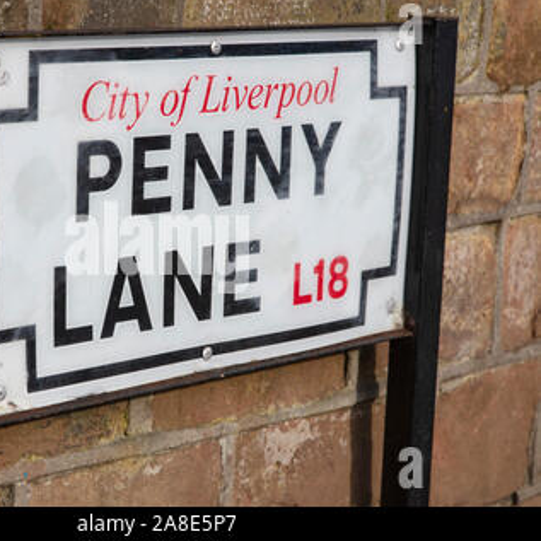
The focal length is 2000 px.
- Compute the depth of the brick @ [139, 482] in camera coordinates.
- Approx. 2.37 m.
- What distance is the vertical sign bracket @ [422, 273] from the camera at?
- Approx. 2.45 m.
